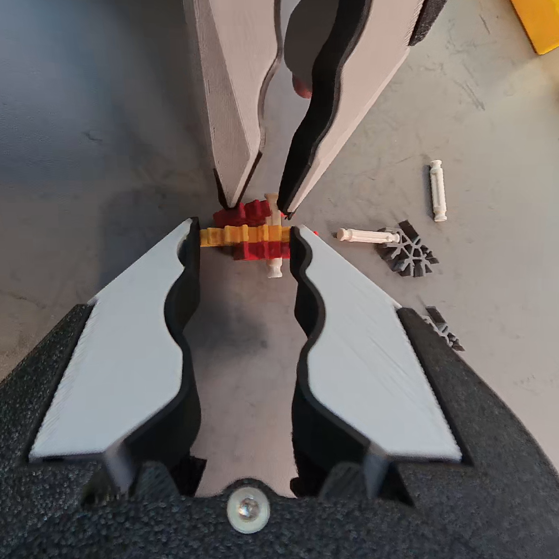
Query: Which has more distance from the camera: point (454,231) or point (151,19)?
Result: Point (454,231)
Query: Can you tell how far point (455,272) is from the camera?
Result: 21.6 cm
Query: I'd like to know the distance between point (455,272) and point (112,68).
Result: 19.5 cm
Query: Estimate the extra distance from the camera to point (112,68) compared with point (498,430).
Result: 7.3 cm
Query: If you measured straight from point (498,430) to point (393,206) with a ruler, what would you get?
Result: 14.8 cm
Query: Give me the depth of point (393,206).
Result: 20.2 cm
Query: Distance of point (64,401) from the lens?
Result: 6.8 cm
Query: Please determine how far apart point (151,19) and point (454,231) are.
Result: 18.5 cm
